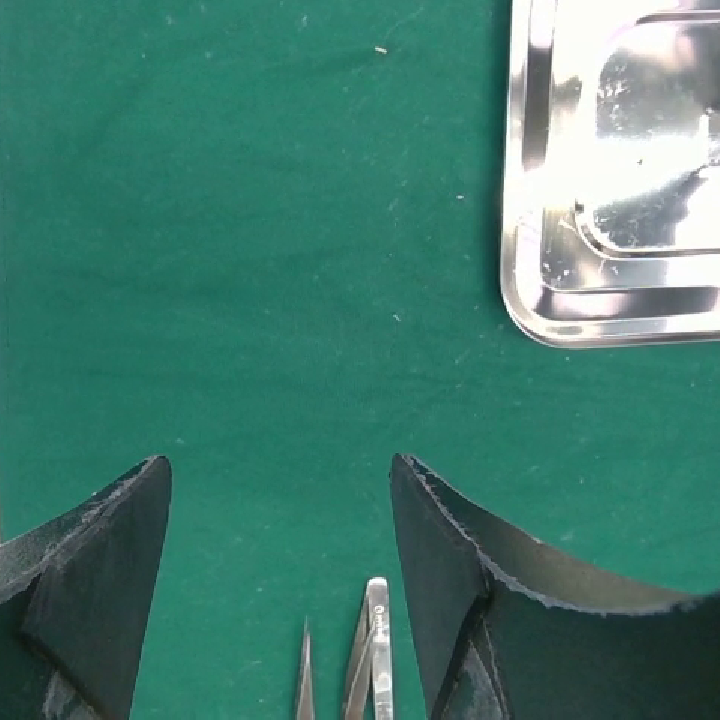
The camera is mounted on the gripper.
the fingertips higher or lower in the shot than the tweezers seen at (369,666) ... higher
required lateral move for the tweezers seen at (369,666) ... right
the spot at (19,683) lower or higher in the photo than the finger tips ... lower
